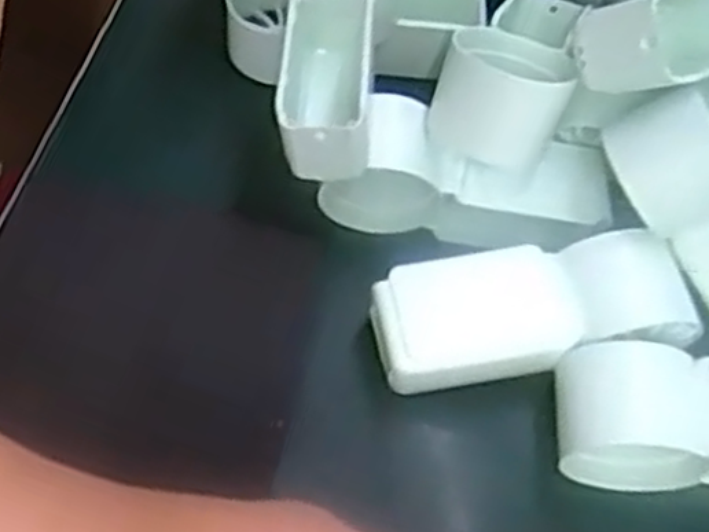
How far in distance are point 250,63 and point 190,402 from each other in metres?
0.127

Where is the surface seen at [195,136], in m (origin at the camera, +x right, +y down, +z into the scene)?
(-0.060, -0.049, 0.363)

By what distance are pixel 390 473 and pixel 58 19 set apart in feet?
0.819

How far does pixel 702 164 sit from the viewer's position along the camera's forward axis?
29.6cm

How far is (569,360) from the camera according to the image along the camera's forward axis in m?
0.303

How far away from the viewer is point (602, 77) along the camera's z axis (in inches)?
11.93

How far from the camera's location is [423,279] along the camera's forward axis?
0.318 meters

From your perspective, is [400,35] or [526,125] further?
[400,35]

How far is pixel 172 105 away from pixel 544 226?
0.465 ft

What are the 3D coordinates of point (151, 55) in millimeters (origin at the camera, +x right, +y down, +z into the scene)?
(-76, -79, 359)

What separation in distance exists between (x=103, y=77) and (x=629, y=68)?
0.186 meters

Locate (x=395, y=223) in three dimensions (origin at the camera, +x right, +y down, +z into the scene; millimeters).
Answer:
(14, -15, 346)

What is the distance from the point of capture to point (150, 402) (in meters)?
0.341

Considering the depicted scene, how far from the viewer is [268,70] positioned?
366 millimetres

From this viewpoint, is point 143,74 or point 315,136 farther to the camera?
point 143,74

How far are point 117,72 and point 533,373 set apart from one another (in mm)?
183

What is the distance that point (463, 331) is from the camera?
0.323 meters

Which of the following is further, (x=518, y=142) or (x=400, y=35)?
(x=400, y=35)

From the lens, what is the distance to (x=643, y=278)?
1.042ft

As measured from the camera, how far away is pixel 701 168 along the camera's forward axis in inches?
11.68

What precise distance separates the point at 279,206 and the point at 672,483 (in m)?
0.152
